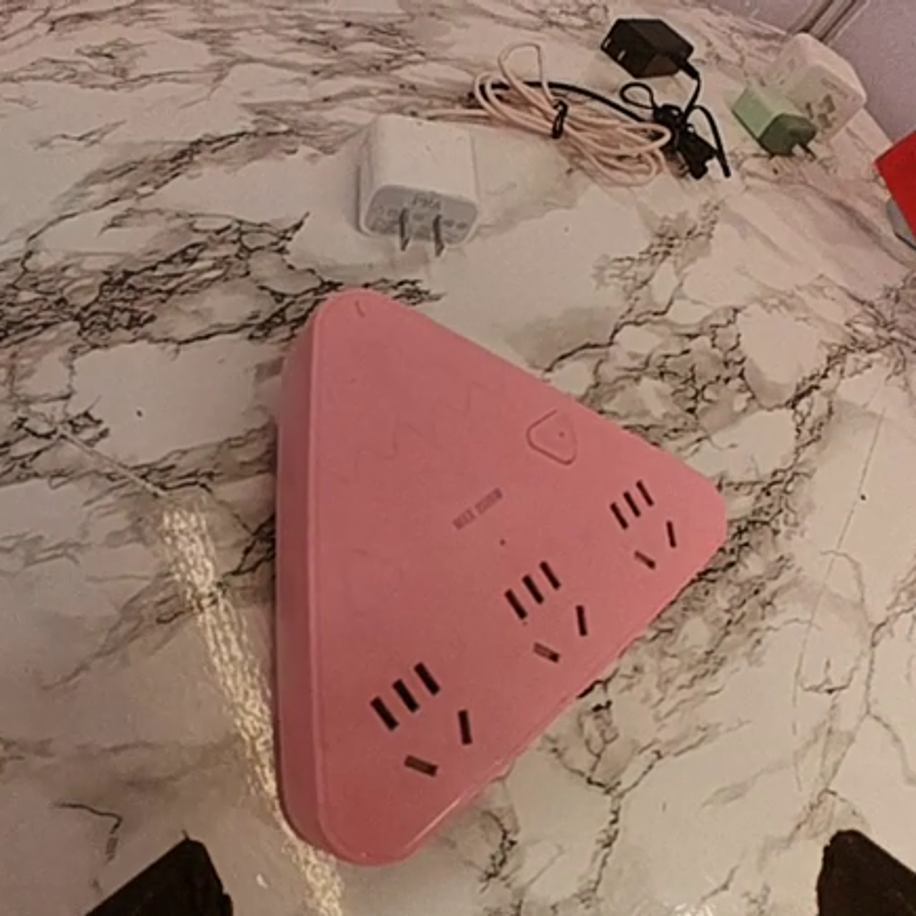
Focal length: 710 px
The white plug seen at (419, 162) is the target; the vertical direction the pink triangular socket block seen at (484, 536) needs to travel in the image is up.
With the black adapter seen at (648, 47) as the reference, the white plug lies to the left in the picture.
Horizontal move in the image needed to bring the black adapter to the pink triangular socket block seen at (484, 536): left.
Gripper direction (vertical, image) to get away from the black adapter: down.
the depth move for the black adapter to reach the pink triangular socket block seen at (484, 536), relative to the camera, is closer
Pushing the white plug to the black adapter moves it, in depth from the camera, farther
